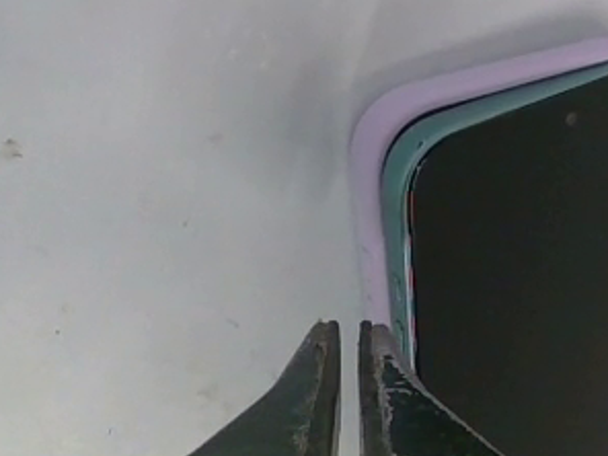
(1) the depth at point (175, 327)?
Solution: It's 16.6 centimetres away.
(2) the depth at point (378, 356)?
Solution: It's 12.4 centimetres away.
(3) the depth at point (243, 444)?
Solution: It's 9.1 centimetres away.
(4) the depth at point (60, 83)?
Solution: It's 13.7 centimetres away.
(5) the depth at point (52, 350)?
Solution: It's 15.7 centimetres away.
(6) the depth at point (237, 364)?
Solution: It's 17.6 centimetres away.
